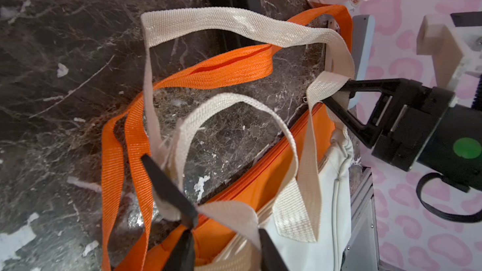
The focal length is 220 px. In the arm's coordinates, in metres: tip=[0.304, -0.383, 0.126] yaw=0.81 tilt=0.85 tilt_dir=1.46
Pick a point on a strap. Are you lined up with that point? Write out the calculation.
Strap: at (319, 87)
Going straight down, the gripper lands at: (139, 187)
Gap right in the image ≈ 0.170 m
Gap up in the image ≈ 0.078 m
Image right, in the arm's axes = (cos(yaw), sin(yaw)) = (cos(0.81), sin(0.81)) = (0.689, 0.724)
Image up, in the arm's axes = (-sin(yaw), cos(yaw)) = (-0.724, 0.689)
Move = gap right × image right + gap up × image up = 0.170 × (0.689, 0.724) + 0.078 × (-0.724, 0.689) = (0.061, 0.177) m
Target = tip + move = (0.304, -0.383) + (0.061, 0.177) = (0.365, -0.206) m
Distance to move = √(0.061² + 0.177²) = 0.187 m
Lined up (within 0.02 m)? 0.187 ≥ 0.02, so no
